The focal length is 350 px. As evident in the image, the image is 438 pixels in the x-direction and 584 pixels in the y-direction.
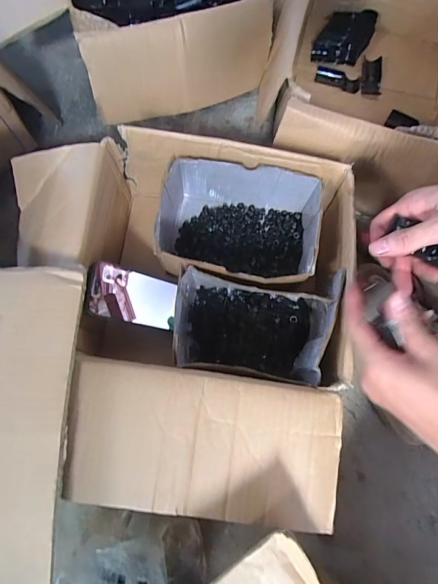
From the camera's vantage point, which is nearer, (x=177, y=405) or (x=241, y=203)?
(x=177, y=405)

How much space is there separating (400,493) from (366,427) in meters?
0.09

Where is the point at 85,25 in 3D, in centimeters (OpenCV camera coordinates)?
(-19.8, -39.7, 52.5)

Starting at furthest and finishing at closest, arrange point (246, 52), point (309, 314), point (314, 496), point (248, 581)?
point (246, 52)
point (309, 314)
point (314, 496)
point (248, 581)

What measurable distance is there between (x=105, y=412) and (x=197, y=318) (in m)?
0.20

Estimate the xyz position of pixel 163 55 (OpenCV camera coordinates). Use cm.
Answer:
(-8.6, -36.3, 54.0)

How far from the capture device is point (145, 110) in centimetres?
60.0

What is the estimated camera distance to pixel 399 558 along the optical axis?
455 millimetres

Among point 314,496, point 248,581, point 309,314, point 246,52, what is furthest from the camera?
point 246,52

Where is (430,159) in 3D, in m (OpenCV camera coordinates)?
(0.290, -0.182, 0.484)

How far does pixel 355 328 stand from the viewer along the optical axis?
12.79 inches

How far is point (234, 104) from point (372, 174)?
0.29 metres

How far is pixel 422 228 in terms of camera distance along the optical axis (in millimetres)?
302

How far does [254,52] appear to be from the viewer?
60.5 centimetres

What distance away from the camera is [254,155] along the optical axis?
470 mm

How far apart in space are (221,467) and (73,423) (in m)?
0.15

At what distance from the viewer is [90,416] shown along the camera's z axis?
1.154ft

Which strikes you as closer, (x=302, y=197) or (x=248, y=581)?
(x=248, y=581)

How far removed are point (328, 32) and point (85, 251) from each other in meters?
0.60

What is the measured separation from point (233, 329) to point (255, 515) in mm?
222

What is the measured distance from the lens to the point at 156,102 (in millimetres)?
593

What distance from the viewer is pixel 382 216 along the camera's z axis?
34.6 centimetres

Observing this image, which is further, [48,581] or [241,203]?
[241,203]
